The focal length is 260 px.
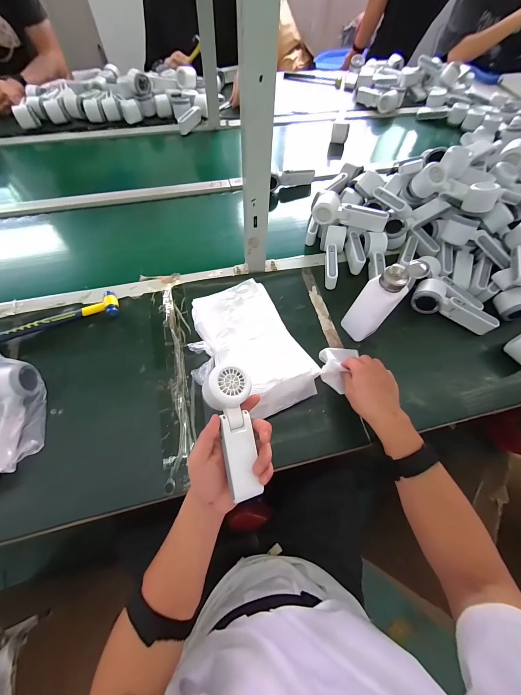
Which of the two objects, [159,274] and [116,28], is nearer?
[159,274]

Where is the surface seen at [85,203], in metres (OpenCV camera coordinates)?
(-0.494, -0.404, 0.737)

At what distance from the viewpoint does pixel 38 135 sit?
879 millimetres

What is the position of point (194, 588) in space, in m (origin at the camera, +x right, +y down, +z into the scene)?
(-0.079, 0.288, 0.313)

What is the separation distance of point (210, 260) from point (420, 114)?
1071 mm

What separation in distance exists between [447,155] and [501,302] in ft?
1.193

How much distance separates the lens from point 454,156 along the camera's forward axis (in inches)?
23.77

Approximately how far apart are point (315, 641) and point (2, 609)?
2.813 feet

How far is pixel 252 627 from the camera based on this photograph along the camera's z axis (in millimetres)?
340

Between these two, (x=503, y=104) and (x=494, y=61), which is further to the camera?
(x=494, y=61)

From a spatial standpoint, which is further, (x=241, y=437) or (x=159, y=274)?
(x=159, y=274)

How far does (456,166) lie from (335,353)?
53.7 cm

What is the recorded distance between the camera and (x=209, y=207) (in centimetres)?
73.4

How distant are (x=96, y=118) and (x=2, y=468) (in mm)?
1073

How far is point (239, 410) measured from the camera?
34.3 cm

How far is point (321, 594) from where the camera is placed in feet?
1.395

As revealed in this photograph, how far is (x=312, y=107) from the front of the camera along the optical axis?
3.619 feet

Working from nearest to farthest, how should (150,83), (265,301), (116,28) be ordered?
1. (265,301)
2. (150,83)
3. (116,28)

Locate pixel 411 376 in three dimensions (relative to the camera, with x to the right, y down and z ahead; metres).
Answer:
(0.306, 0.059, 0.530)

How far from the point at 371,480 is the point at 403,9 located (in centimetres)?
239.5

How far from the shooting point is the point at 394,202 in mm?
610

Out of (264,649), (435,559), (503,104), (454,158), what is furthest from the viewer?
(503,104)

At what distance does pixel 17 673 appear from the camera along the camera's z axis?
16.57 inches
